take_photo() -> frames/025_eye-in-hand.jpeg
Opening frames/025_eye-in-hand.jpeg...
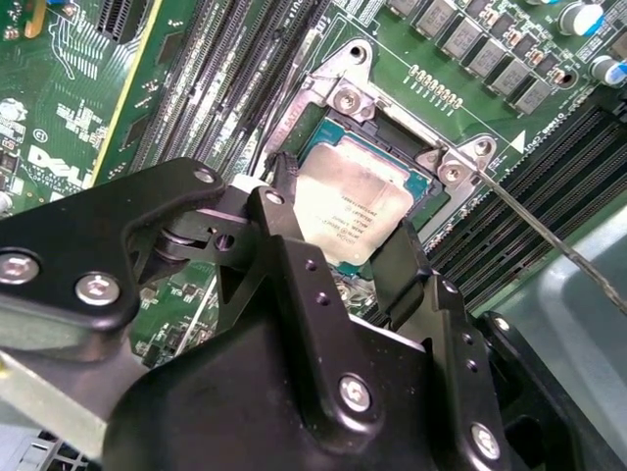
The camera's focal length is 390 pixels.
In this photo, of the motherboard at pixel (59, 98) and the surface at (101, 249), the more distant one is the motherboard at pixel (59, 98).
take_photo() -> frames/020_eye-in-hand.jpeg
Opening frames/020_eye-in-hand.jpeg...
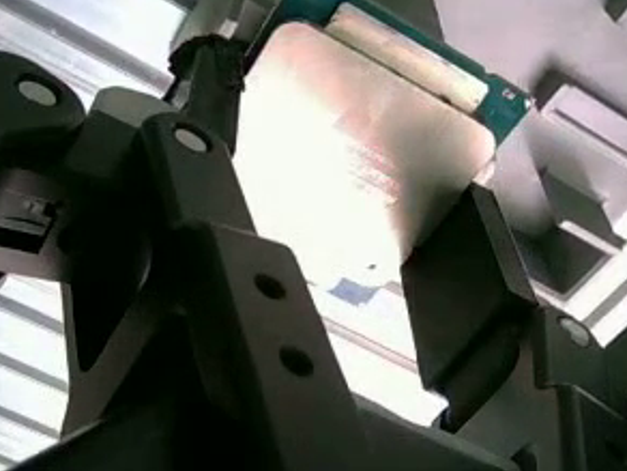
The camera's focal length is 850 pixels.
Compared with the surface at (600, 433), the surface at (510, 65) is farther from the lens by 263 millimetres.
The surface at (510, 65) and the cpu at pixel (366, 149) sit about 228 millimetres from each other.
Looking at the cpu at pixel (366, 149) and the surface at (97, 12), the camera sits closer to the cpu at pixel (366, 149).
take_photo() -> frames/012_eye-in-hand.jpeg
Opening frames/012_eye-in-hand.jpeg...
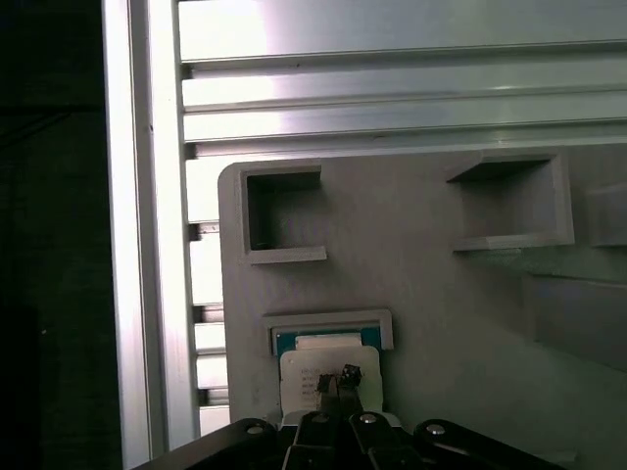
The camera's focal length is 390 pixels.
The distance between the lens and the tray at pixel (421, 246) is 183 millimetres.
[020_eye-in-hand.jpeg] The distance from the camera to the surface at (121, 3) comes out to 354 millimetres.
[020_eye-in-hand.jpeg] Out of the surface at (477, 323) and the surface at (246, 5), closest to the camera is the surface at (477, 323).
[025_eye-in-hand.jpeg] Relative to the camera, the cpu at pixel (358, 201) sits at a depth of 146 millimetres.
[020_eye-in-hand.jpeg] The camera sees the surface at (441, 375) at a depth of 143 millimetres.
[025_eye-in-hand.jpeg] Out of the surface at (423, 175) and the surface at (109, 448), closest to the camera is the surface at (109, 448).
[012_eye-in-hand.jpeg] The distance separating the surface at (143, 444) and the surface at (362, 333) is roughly 120 millimetres.
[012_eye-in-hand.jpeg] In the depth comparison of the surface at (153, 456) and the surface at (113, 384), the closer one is the surface at (153, 456).
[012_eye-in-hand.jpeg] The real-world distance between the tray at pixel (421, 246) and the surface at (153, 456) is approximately 163 millimetres.
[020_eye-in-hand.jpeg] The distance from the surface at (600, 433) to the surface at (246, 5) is 268 millimetres.
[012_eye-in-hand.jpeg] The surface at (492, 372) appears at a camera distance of 182 millimetres.
